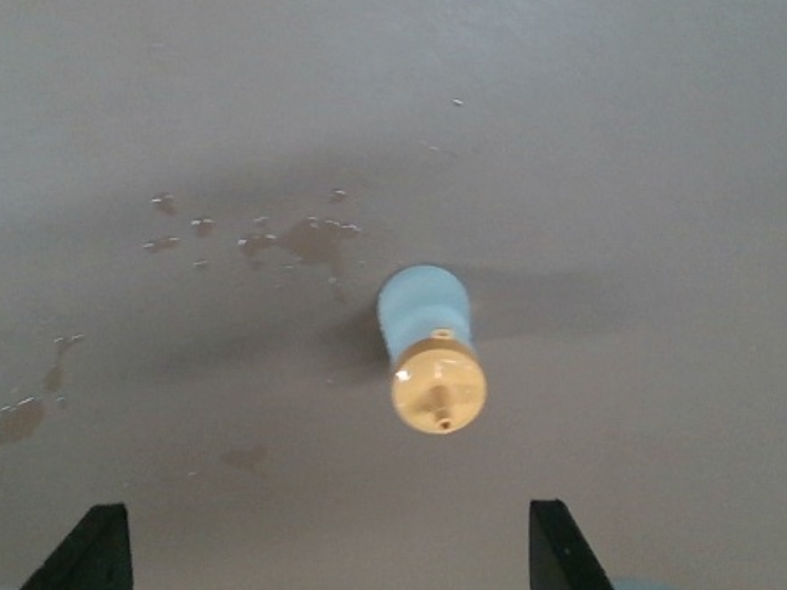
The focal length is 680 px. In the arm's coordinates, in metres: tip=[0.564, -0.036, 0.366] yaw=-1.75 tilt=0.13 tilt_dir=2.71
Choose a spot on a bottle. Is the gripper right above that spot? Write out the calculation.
Bottle: pixel (429, 342)
Spot straight below the gripper: (372, 226)
Error right in the image ~ 0.036 m
Error up in the image ~ -0.041 m
Image right, in the arm's axes = (cos(yaw), sin(yaw)) = (cos(-1.75), sin(-1.75)) = (-0.178, -0.984)
Image up, in the arm's axes = (-sin(yaw), cos(yaw)) = (0.984, -0.178)
Move = error right * image right + error up * image up = 0.036 * (-0.178, -0.984) + (-0.041) * (0.984, -0.178) = (-0.047, -0.028) m
Goal = tip + move = (0.564, -0.036) + (-0.047, -0.028) = (0.517, -0.064) m
Length of the move = sqrt((-0.047)**2 + (-0.028)**2) = 0.055 m
Lined up (within 0.02 m)? 0.055 >= 0.02, so no
